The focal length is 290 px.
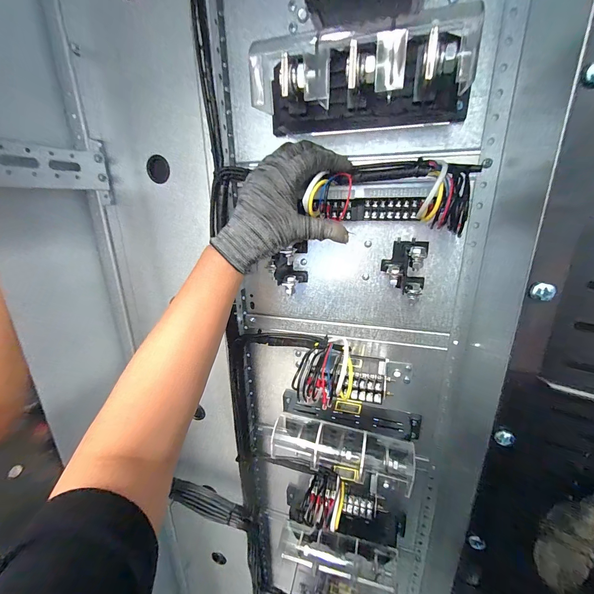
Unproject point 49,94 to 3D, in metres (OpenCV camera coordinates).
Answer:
(-0.302, -0.248, 0.354)

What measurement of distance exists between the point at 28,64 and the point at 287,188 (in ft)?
1.097

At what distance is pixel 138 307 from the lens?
0.467 m

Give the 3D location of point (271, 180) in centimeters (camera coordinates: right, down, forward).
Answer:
(-2.4, -11.0, 27.4)

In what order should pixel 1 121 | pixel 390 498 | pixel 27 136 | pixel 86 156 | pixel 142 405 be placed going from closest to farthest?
pixel 142 405 < pixel 1 121 < pixel 27 136 < pixel 86 156 < pixel 390 498

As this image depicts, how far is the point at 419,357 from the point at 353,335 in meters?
0.089

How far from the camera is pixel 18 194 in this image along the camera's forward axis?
335 millimetres

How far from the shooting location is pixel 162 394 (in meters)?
0.275

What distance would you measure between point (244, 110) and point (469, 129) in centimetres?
24.6

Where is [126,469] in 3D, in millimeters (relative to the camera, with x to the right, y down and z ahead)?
(-149, 151, 254)

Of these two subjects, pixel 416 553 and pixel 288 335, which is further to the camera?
pixel 416 553

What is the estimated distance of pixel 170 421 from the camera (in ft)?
0.921

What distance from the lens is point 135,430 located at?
0.261m

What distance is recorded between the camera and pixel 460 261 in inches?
12.88

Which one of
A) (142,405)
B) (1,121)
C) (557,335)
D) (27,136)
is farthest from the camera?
(27,136)

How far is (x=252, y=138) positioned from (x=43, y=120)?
10.07 inches

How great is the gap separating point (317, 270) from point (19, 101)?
38.4 cm

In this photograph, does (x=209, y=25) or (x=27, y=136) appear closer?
(x=209, y=25)

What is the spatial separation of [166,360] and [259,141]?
271mm

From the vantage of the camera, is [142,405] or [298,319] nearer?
[142,405]

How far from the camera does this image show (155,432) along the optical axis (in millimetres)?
271

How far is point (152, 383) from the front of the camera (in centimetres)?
27.1

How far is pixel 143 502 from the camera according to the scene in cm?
26.0
